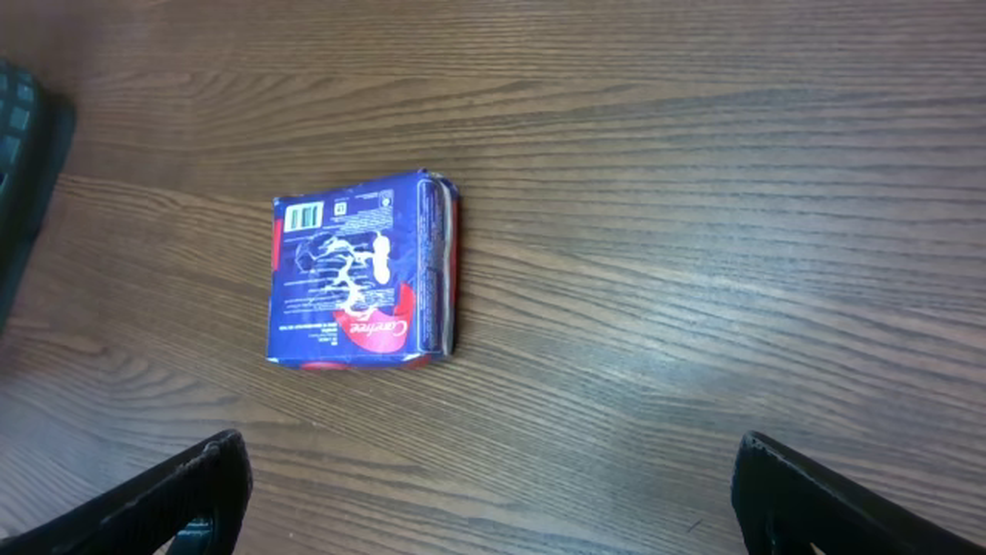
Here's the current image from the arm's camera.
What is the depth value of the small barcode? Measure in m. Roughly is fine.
0.34
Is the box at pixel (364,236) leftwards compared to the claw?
yes
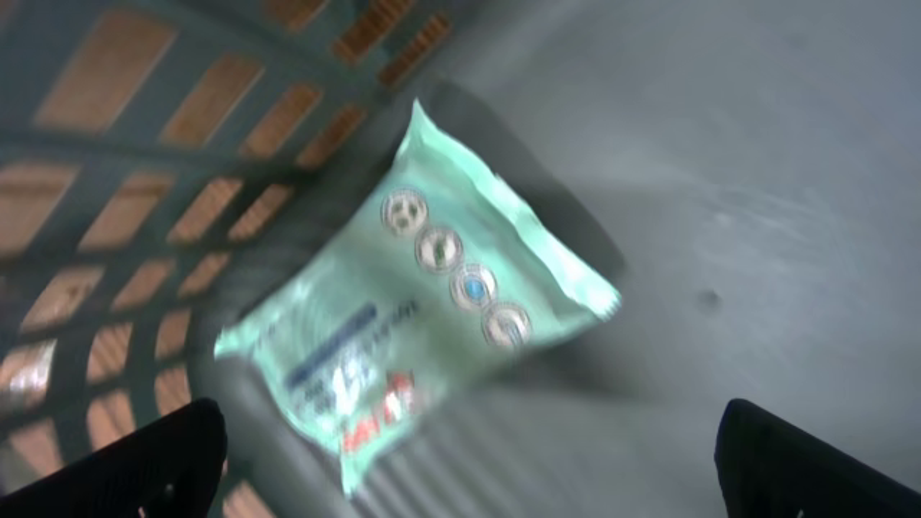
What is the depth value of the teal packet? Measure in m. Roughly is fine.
0.14
